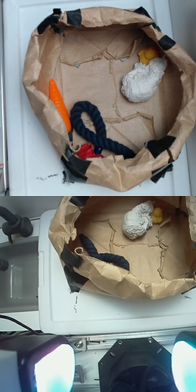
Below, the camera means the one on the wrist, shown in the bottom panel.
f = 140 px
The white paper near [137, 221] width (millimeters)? Approx. 50mm
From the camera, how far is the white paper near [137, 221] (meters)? Approx. 0.264m
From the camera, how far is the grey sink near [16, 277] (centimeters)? Approx. 32.8cm
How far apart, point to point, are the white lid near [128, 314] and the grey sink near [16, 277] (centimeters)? Approx. 29.8cm
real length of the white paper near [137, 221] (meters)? Approx. 0.076m
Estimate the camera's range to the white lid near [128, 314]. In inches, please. Approx. 11.1in
